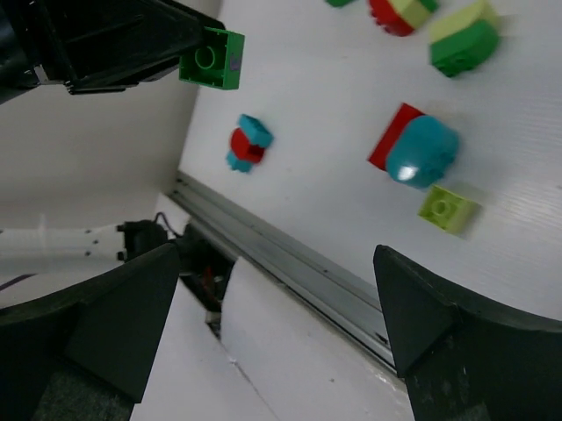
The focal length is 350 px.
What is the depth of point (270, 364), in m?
0.450
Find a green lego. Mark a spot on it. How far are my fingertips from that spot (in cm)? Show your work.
Where the fingertips would meet: pixel (275, 252), depth ≈ 14.9 cm
Green lego: pixel (213, 65), depth ≈ 19.5 cm
Forward = object depth - fingertip depth = 19.5 - 14.9 = 4.6 cm
Right of the fingertips ≈ -3.7 cm
Down from the fingertips ≈ -10.0 cm
Distance = √(forward² + right² + down²) = √(4.6² + (-3.7)² + (-10.0)²) = 11.6 cm
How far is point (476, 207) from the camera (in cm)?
28.3
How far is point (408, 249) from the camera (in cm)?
32.5
